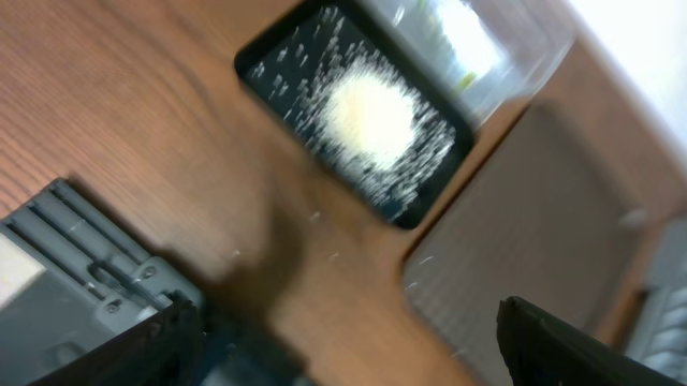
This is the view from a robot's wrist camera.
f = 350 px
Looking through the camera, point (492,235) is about 0.477 m away.
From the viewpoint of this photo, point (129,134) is 0.340 m away.
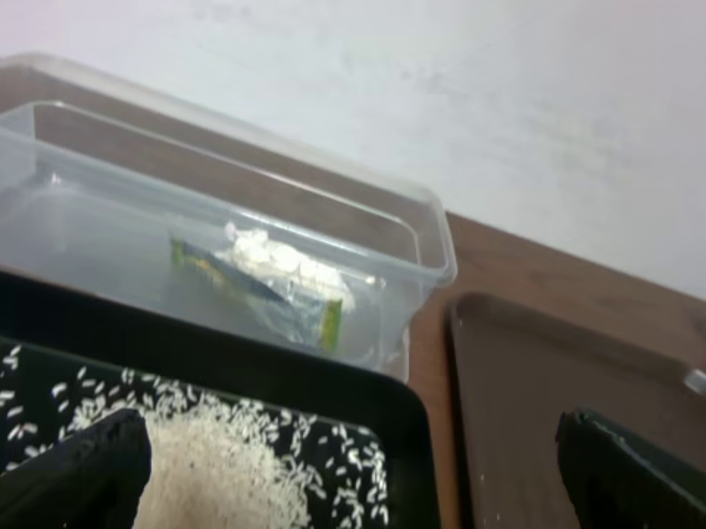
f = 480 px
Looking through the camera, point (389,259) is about 0.275 m away.
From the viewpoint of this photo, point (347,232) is 0.408 m away.
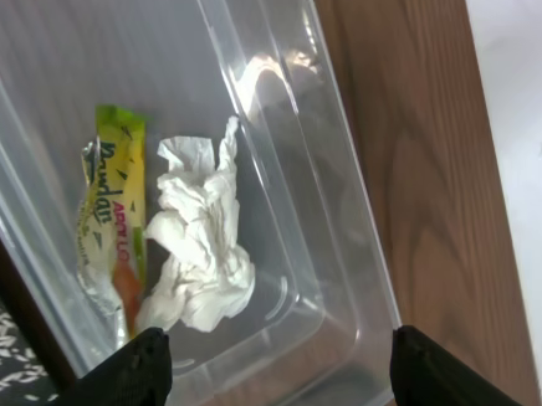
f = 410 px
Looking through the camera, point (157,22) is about 0.231 m away.
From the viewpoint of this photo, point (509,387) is 0.411 m away.
